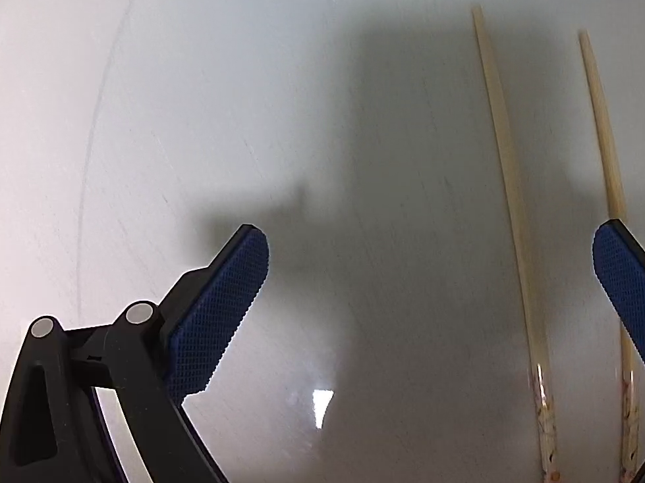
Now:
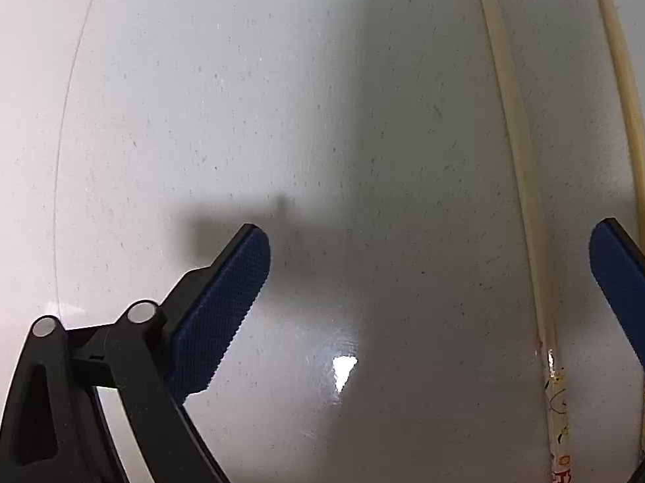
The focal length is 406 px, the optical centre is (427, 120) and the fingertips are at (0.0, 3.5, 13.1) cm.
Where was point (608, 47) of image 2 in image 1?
[588, 87]
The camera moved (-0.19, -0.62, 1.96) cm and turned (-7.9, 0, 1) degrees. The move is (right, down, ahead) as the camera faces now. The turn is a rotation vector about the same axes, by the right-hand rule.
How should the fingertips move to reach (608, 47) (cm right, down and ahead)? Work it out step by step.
Same point in image 1: (588, 87)
Lens distortion: too large to triangulate
Depth by eye ≈ 14.8 cm
Right of the camera ≈ 7.2 cm
Down from the camera ≈ -2.9 cm
From the fingertips = (right, down, depth) − fingertips = (7.2, -2.9, 14.8) − (0.0, 3.5, 13.1) = (7.2, -6.4, 1.7) cm
Is that point where the fingertips would close? no
